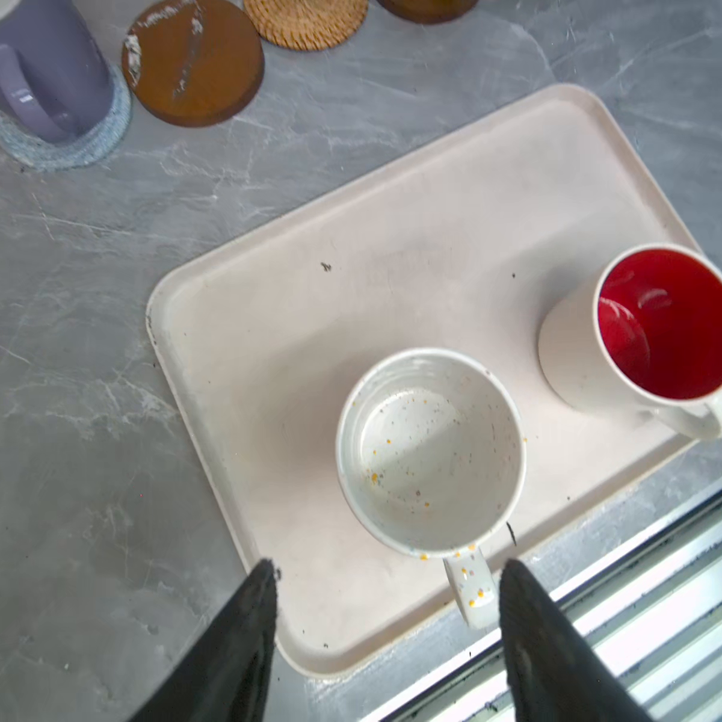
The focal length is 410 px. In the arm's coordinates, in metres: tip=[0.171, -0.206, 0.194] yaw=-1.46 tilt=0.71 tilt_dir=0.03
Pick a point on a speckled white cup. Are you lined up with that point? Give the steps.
Speckled white cup: at (429, 440)
Going straight down, the gripper lands at: (379, 523)
Gap right in the picture ≈ 0.037 m
Gap up in the picture ≈ 0.037 m
Picture right, in the arm's axes = (cos(yaw), sin(yaw)) = (cos(-1.46), sin(-1.46)) = (0.111, -0.994)
Picture up, in the arm's axes = (-sin(yaw), cos(yaw)) = (0.994, 0.111)
Move = gap right × picture right + gap up × picture up = 0.037 × (0.111, -0.994) + 0.037 × (0.994, 0.111) = (0.041, -0.033) m
Target = tip + move = (0.171, -0.206) + (0.041, -0.033) = (0.212, -0.239) m
Length of the move = √(0.041² + (-0.033)²) = 0.053 m
Lined up (within 0.02 m)? 0.053 ≥ 0.02, so no
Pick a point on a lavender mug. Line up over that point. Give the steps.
Lavender mug: at (20, 49)
Going straight down, the gripper lands at: (379, 523)
Gap right in the picture ≈ -0.213 m
Gap up in the picture ≈ 0.250 m
Picture right, in the arm's axes = (cos(yaw), sin(yaw)) = (cos(-1.46), sin(-1.46)) = (0.111, -0.994)
Picture up, in the arm's axes = (-sin(yaw), cos(yaw)) = (0.994, 0.111)
Move = gap right × picture right + gap up × picture up = -0.213 × (0.111, -0.994) + 0.250 × (0.994, 0.111) = (0.225, 0.239) m
Target = tip + move = (0.171, -0.206) + (0.225, 0.239) = (0.396, 0.033) m
Length of the move = √(0.225² + 0.239²) = 0.328 m
Lined up to begin with (within 0.02 m)? 0.328 ≥ 0.02, so no
